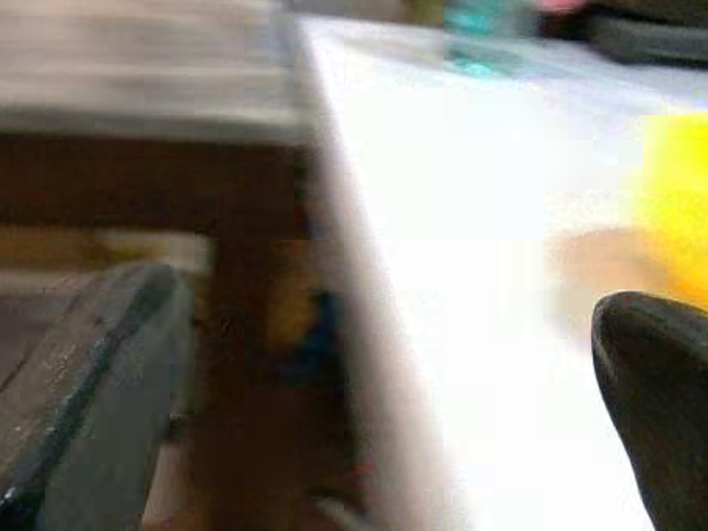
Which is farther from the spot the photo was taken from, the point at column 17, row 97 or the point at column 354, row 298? The point at column 17, row 97
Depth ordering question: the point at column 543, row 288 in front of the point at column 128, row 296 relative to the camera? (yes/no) No
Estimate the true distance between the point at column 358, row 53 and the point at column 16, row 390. 20.2 inches
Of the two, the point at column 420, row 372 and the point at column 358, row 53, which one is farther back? The point at column 358, row 53
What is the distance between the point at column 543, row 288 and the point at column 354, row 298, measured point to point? 3.2 inches
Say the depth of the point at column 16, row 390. 2.6 inches
